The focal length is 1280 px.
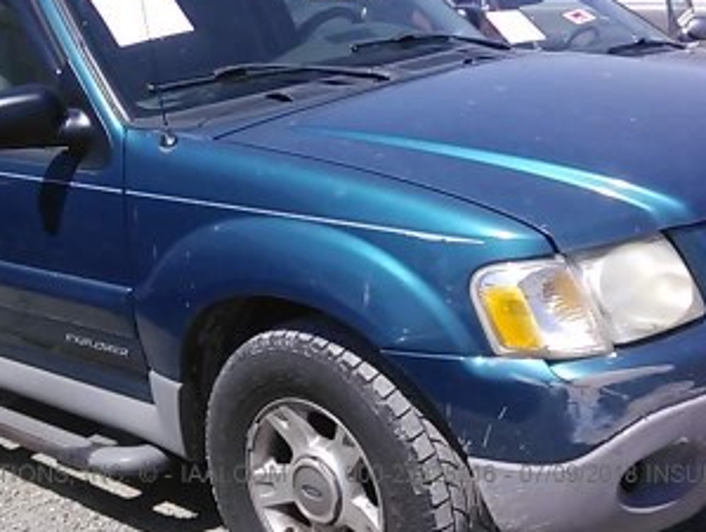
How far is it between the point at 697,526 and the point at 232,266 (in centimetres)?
169

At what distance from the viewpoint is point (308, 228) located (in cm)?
309

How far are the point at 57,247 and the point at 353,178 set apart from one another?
1.13 metres

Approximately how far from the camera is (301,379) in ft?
10.4

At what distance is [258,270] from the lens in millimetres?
3174

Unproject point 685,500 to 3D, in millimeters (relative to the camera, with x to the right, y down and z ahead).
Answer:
(767, 538, 3006)

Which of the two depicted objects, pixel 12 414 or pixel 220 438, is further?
pixel 12 414

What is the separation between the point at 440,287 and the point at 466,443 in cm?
36

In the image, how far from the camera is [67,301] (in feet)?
12.5

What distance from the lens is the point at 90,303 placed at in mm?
3734

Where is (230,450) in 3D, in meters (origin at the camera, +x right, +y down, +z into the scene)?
(-0.33, 0.49, 3.44)

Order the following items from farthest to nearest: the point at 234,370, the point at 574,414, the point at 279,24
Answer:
the point at 279,24, the point at 234,370, the point at 574,414

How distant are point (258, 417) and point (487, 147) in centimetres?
91

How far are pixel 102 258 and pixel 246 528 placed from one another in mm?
857

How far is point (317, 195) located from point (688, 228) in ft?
2.86

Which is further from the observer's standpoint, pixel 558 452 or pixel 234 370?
pixel 234 370

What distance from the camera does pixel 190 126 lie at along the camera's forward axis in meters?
3.52

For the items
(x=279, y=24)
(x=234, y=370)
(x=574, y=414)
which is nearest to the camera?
(x=574, y=414)

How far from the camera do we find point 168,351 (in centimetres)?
352

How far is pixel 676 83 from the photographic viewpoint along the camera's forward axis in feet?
12.3

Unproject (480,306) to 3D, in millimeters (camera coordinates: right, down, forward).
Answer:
(281, 88, 2840)

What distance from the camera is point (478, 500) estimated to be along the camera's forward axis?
303 cm

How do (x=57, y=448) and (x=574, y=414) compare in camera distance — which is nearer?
(x=574, y=414)
